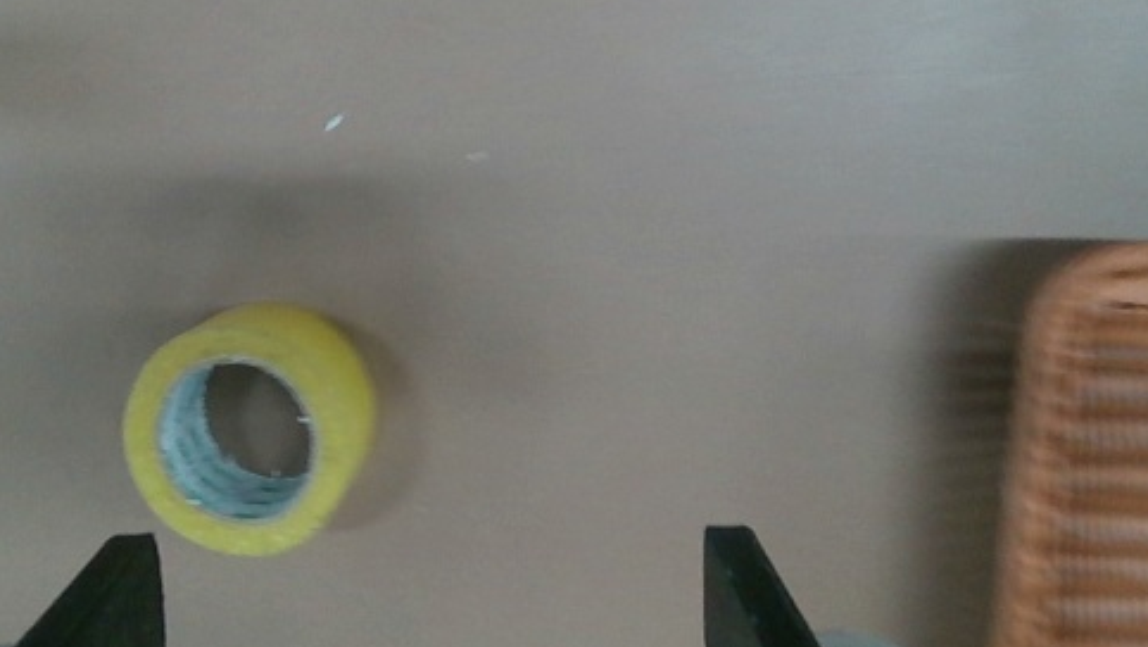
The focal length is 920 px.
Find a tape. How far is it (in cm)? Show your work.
Position in the image: (234, 510)
Edge pixels: (185, 533), (310, 315)
Apparent size = sqrt((310 - 185)^2 + (533 - 315)^2) = 251 px
Physical size ≈ 11.3 cm
Distance = focal length * physical size / apparent size = 920 * 11.3 / 251 = 41.4 cm
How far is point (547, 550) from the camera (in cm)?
44.6
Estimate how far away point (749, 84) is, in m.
0.41
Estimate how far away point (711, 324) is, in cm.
42.6
